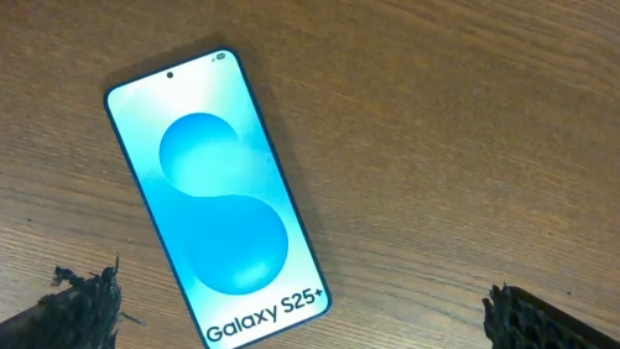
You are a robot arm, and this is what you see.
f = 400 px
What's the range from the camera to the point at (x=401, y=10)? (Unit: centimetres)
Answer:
approximately 23.4 centimetres
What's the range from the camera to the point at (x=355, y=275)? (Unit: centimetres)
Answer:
approximately 24.0 centimetres
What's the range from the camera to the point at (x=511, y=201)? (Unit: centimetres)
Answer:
approximately 24.9 centimetres
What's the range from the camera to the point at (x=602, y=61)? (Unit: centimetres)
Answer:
approximately 25.0 centimetres
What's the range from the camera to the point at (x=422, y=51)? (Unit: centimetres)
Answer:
approximately 23.7 centimetres
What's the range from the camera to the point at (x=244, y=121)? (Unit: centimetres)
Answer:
approximately 21.9 centimetres
